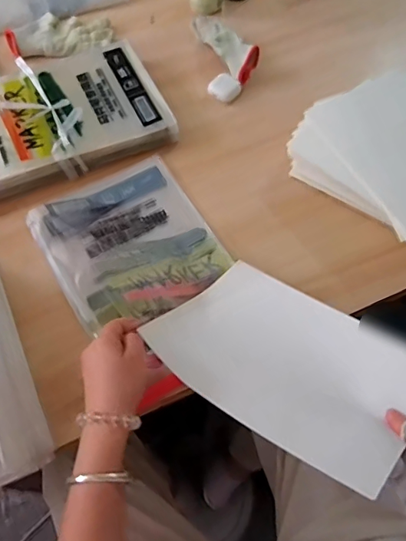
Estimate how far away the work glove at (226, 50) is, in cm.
82.8
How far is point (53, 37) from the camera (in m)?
0.823
